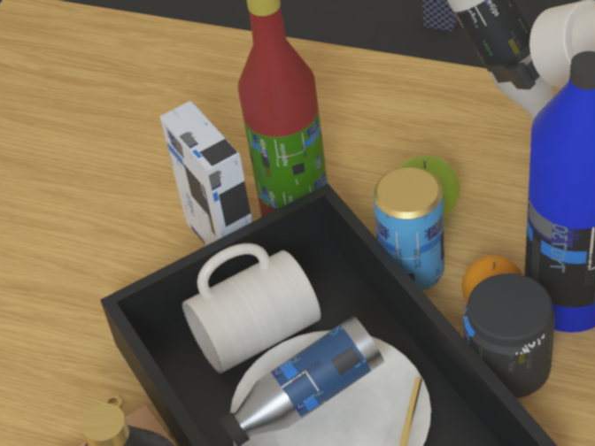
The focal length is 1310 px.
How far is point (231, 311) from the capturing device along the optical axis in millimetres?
1239

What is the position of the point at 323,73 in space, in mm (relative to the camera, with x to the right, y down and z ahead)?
(31, -177, 1557)

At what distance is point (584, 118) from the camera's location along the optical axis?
1.089m

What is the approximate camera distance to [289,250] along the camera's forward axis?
1.356 m

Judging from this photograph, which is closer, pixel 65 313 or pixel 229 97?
pixel 65 313

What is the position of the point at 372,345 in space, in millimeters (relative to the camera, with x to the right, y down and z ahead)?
(67, 110, 1183)

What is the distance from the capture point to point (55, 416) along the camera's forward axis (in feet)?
4.183

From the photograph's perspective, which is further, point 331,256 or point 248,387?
point 331,256

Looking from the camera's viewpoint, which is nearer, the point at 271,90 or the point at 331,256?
the point at 271,90

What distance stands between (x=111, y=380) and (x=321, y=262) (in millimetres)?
248

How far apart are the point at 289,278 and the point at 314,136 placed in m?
0.150

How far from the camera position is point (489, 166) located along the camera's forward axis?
1.432 metres

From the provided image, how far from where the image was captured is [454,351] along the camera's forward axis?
3.928 ft

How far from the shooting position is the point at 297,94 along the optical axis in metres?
1.255

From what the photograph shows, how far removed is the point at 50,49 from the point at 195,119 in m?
0.418

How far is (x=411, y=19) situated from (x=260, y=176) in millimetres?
1662

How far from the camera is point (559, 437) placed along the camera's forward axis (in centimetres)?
120.5

